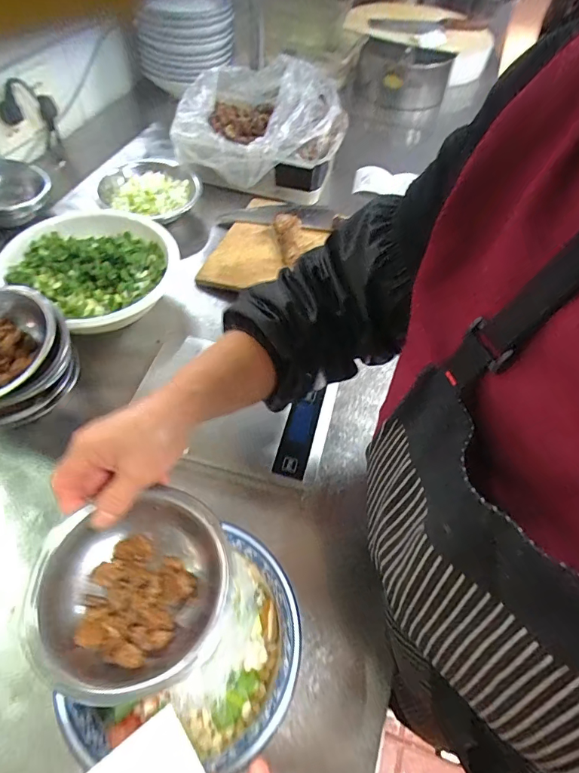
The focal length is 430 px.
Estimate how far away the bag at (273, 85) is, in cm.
75.9
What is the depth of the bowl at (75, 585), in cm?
30.8
